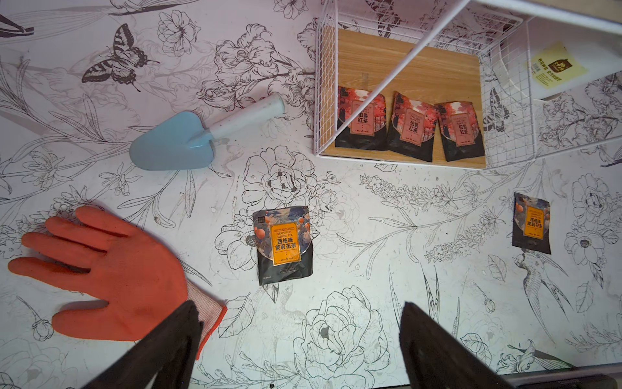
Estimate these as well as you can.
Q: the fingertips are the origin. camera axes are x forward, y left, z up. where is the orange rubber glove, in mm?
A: [160, 192, -45]
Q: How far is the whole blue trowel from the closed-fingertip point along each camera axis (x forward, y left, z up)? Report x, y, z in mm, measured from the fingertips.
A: [186, 161, 104]
